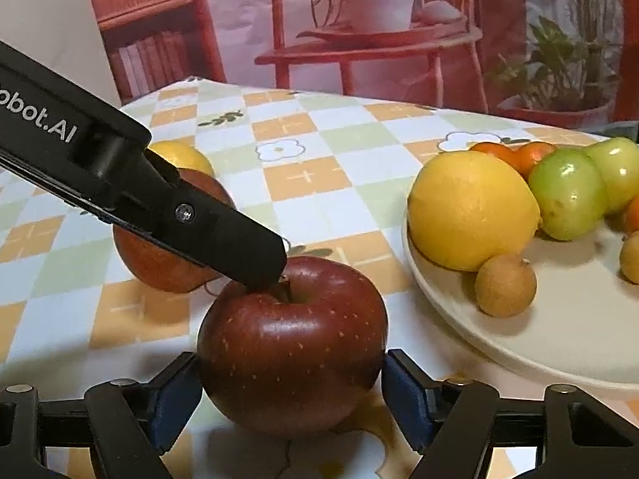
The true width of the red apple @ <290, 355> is five centimetres.
